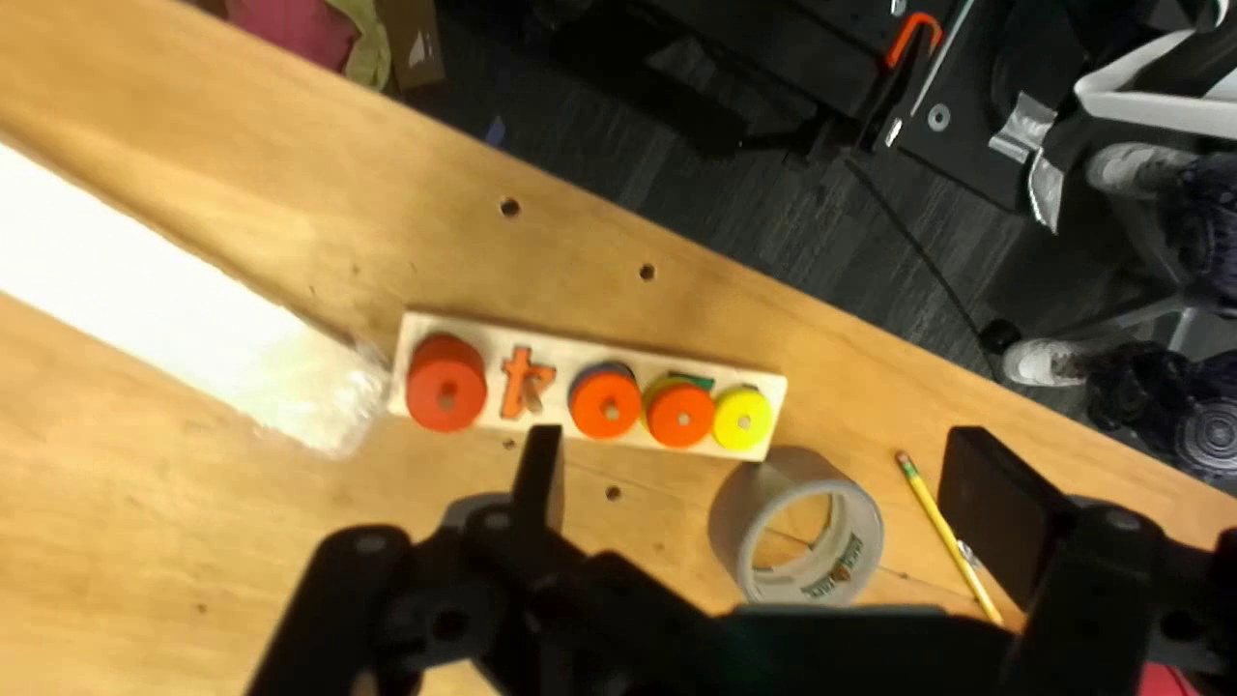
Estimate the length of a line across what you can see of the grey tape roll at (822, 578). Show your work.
True size ≈ 9.9 cm
Opposite edges: (709, 522), (882, 529)
Apparent size = √((882 - 709)² + (529 - 522)²) = 173 px
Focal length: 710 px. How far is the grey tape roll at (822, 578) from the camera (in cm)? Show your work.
Distance = focal length × true size / apparent size = 710 × 9.9 / 173 = 40.6 cm
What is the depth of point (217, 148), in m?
0.320
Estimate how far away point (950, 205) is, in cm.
146.7
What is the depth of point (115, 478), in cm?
34.7
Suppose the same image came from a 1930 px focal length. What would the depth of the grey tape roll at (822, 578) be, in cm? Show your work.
Distance = focal length × true size / apparent size = 1930 × 9.9 / 173 = 110.4 cm
